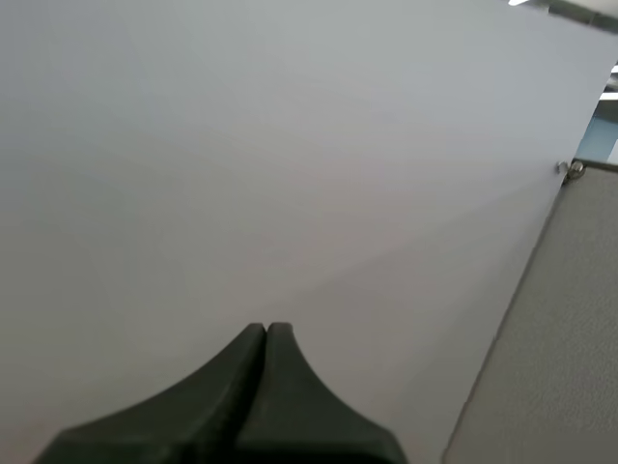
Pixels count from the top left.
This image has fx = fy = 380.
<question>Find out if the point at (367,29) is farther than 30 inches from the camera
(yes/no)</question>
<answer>No.</answer>
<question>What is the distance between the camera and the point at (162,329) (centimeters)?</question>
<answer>The point at (162,329) sits about 48.0 centimeters away.</answer>
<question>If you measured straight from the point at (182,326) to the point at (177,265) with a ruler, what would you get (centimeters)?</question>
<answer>It comes to 8.8 centimeters.</answer>
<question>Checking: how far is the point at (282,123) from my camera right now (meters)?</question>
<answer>The depth is 0.400 meters.</answer>
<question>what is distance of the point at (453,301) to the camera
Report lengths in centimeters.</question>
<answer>About 52.1 centimeters.</answer>
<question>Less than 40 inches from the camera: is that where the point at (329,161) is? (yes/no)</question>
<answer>Yes.</answer>
